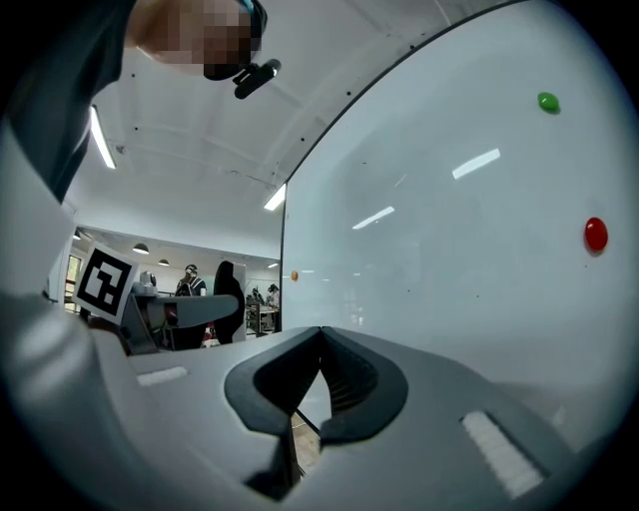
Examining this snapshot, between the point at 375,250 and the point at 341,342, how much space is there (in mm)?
179

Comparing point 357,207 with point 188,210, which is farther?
point 188,210

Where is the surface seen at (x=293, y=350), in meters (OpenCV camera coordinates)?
(-0.015, 0.053, 0.072)

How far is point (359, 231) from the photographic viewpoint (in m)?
0.264

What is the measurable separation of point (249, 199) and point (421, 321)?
3912mm

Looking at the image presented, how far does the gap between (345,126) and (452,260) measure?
0.415 meters

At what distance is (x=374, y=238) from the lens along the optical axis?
0.237 m

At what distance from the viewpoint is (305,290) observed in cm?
39.0

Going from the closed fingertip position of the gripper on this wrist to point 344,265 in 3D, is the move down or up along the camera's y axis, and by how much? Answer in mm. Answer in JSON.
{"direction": "up", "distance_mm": 28}

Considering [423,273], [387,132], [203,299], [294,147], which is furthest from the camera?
[294,147]

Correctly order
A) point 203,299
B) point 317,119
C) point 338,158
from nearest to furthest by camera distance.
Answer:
point 203,299 → point 338,158 → point 317,119

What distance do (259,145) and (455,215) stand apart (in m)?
2.885

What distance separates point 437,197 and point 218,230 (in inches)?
158.54

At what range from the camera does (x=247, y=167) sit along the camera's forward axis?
8.145ft

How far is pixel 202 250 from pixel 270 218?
1.950 meters

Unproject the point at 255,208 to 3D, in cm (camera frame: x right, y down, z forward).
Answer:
(-165.5, -113.1, 353.5)

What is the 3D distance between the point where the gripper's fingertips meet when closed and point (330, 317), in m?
0.205

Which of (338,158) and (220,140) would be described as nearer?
(338,158)

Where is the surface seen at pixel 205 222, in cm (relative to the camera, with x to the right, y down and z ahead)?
(-272.1, -72.9, 300.5)

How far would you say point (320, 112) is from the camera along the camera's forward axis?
1.652 meters

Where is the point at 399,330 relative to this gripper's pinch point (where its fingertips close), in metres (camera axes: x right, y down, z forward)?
(0.114, 0.053, 0.072)

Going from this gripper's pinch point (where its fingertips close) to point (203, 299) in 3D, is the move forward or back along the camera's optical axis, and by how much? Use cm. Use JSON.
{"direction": "forward", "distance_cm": 3.4}

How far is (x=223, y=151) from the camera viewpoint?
6.805ft

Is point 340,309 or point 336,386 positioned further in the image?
point 340,309

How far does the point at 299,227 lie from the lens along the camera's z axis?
471mm

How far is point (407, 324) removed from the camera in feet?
0.561

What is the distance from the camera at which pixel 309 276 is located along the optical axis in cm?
38.2
